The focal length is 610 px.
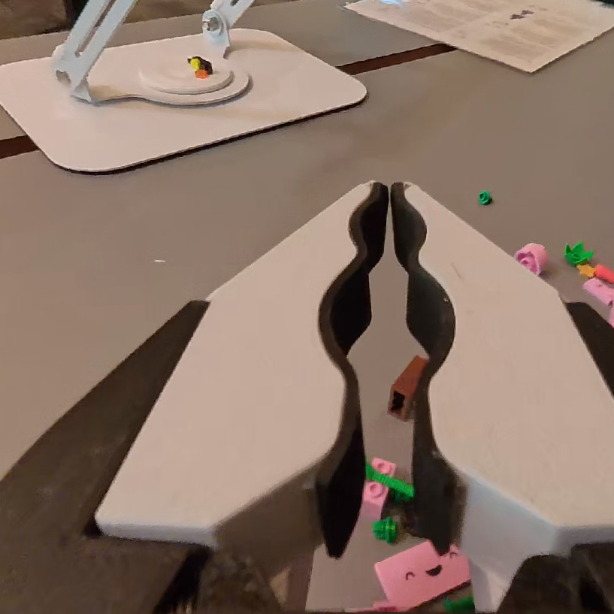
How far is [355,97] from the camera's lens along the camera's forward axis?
433mm

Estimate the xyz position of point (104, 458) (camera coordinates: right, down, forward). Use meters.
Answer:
(-0.022, 0.017, 0.078)

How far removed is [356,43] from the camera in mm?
525

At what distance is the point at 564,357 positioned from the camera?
8.2 cm

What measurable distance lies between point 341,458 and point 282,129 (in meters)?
0.356

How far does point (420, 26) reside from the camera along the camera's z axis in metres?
0.568

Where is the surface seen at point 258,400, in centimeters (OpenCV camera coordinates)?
(-0.5, 1.2, 8.2)

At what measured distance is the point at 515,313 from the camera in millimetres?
91

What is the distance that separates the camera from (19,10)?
8.088ft

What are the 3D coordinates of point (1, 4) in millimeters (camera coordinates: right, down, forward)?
(-1170, -1211, 2497)

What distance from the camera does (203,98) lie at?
411 millimetres

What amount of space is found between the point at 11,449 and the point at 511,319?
0.193 meters

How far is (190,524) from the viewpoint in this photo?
6.9 centimetres

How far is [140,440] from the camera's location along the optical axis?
0.079 m
